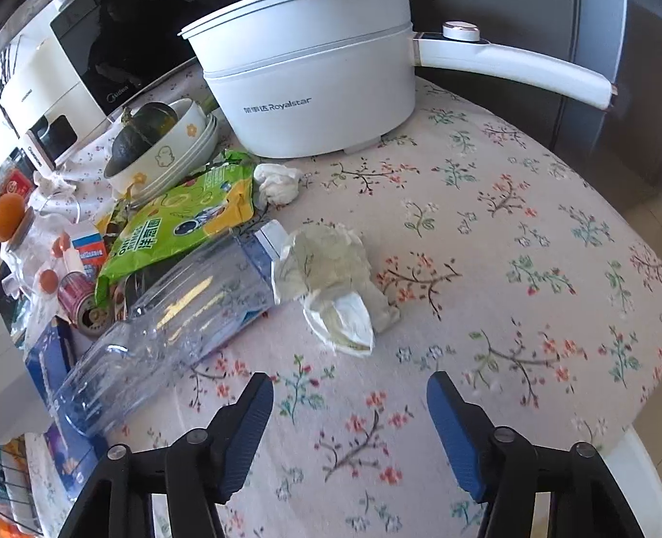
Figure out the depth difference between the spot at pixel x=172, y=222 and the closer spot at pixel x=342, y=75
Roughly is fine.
31 millimetres.
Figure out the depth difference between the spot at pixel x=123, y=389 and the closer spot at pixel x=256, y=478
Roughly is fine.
25 millimetres.
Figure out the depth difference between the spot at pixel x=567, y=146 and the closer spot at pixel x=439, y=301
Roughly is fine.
120 millimetres.
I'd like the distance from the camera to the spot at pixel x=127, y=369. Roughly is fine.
161 millimetres.
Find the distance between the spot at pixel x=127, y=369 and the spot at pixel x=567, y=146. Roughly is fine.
553 millimetres.
